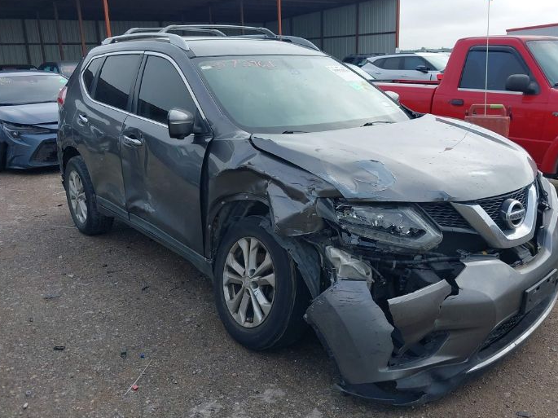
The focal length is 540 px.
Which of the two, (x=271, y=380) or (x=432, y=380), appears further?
(x=271, y=380)

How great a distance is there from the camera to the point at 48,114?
843 cm

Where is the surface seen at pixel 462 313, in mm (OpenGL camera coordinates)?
(834, -474, -2437)

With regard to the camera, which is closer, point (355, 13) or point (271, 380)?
point (271, 380)

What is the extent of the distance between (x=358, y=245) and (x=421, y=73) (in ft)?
43.3

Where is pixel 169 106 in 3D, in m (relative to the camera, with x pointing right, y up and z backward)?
(-0.76, 0.72, -3.78)

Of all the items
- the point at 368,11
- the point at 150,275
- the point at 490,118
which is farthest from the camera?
the point at 368,11

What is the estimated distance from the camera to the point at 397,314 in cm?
240

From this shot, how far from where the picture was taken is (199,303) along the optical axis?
3942 mm

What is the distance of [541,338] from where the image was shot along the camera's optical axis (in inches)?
131

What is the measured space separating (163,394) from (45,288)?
74.7 inches

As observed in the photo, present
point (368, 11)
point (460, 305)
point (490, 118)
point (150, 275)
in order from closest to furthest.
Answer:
point (460, 305) < point (150, 275) < point (490, 118) < point (368, 11)

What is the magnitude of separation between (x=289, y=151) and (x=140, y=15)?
106 feet

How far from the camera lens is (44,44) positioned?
3157 centimetres

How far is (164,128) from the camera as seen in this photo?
12.4ft

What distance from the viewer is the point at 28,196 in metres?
7.24

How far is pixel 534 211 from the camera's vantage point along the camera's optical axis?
2.96m

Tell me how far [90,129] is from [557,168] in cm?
459

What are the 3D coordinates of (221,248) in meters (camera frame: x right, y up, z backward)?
(-0.35, -0.24, -3.31)

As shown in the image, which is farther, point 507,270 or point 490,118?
point 490,118

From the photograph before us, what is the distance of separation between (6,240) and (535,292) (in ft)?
16.1

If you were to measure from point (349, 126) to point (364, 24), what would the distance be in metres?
25.1

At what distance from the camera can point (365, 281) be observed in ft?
8.24
